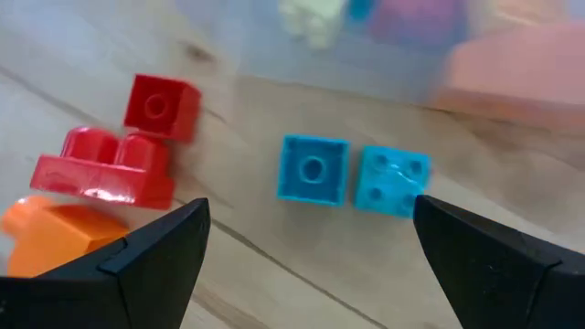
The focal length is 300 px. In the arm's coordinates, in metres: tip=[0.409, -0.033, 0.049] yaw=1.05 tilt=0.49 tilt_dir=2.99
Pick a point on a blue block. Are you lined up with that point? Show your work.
Blue block: pixel (313, 158)
Where the gripper would land: (329, 208)
Error right in the image: about -0.006 m
Error up in the image: about 0.025 m
Image right, in the arm's axes = (cos(yaw), sin(yaw)) = (cos(1.05), sin(1.05)) = (0.498, 0.867)
Image up, in the arm's axes = (-sin(yaw), cos(yaw)) = (-0.867, 0.498)
Move = error right * image right + error up * image up = -0.006 * (0.498, 0.867) + 0.025 * (-0.867, 0.498) = (-0.025, 0.007) m
Goal = tip + move = (0.409, -0.033) + (-0.025, 0.007) = (0.384, -0.026) m
Length of the move = sqrt((-0.025)^2 + 0.007^2) = 0.026 m
Lined up (within 0.02 m)? 0.026 >= 0.02, so no
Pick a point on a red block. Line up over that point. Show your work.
Red block: pixel (108, 169)
Where the gripper would land: (329, 208)
Error right in the image: about -0.110 m
Error up in the image: about 0.020 m
Image right, in the arm's axes = (cos(yaw), sin(yaw)) = (cos(1.05), sin(1.05)) = (0.498, 0.867)
Image up, in the arm's axes = (-sin(yaw), cos(yaw)) = (-0.867, 0.498)
Move = error right * image right + error up * image up = -0.110 * (0.498, 0.867) + 0.020 * (-0.867, 0.498) = (-0.072, -0.085) m
Goal = tip + move = (0.409, -0.033) + (-0.072, -0.085) = (0.337, -0.118) m
Length of the move = sqrt((-0.072)^2 + (-0.085)^2) = 0.111 m
Already lined up (within 0.02 m)? 0.111 >= 0.02, so no
